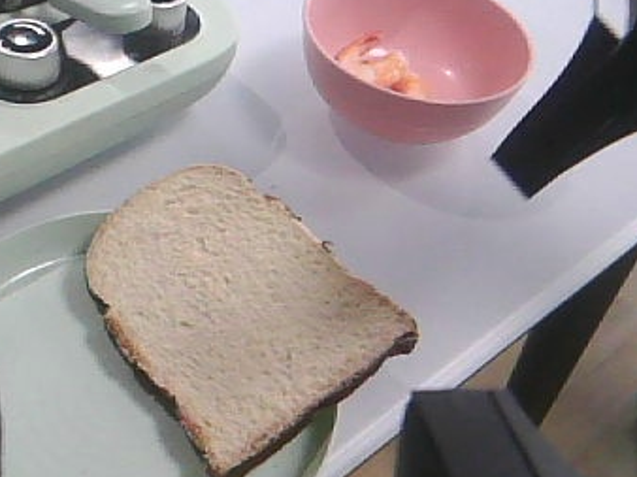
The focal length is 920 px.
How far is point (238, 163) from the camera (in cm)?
53.0
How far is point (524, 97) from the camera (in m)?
0.603
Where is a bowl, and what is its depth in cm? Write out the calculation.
Location: (468, 49)
Endpoints: (306, 54), (530, 54)
Size in the image = 530 - 306 = 224 px
Actual size: about 13.3 cm
Depth = focal length * actual size / size in the image = 920 * 13.3 / 224 = 54.6 cm
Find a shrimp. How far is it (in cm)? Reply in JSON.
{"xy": [368, 59], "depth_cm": 57.8}
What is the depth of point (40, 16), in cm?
49.4
